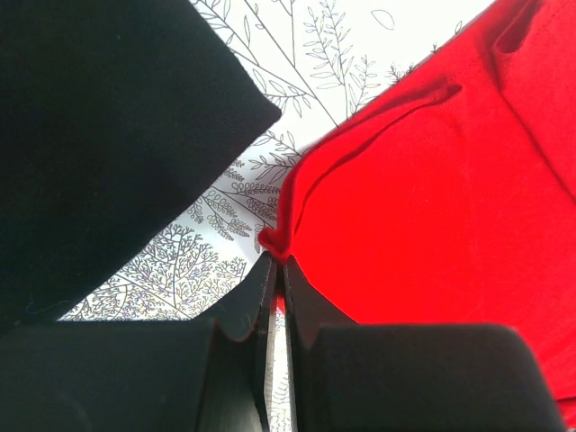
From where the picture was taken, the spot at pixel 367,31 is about 13.1 centimetres away.
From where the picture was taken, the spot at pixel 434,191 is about 17.6 centimetres away.
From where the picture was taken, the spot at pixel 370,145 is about 15.4 centimetres away.
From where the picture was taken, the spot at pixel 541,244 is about 21.8 centimetres away.
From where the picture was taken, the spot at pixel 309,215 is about 16.5 centimetres away.
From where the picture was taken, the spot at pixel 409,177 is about 16.8 centimetres away.
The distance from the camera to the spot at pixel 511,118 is 16.7 centimetres.
